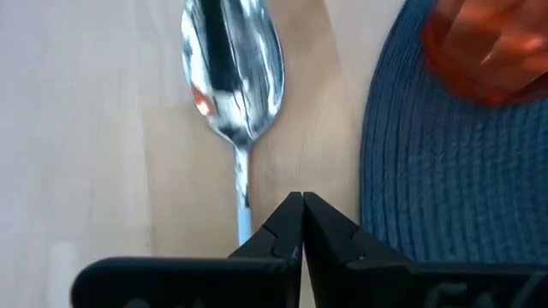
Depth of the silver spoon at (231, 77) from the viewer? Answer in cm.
11.8 cm
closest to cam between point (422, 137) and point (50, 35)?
Point (422, 137)
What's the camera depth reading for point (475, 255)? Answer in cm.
10.8 cm
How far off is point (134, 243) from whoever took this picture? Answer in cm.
11.9 cm
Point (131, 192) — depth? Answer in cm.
12.3 cm
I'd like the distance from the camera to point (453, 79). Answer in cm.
11.7 cm
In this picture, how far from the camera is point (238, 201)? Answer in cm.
11.8 cm
